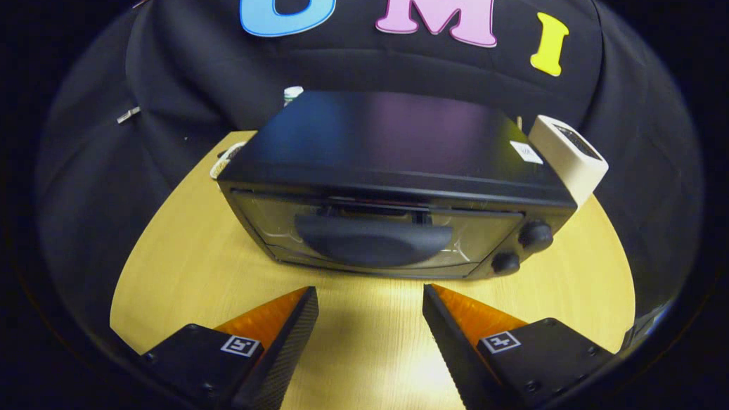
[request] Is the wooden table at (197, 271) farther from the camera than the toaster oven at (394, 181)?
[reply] Yes.
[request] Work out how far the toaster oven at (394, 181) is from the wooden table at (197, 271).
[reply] 13.1 in.
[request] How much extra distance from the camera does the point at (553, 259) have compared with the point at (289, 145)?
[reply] 3.9 in.
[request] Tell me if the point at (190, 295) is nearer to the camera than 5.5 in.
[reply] No.
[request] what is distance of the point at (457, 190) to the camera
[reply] 6.1 in.
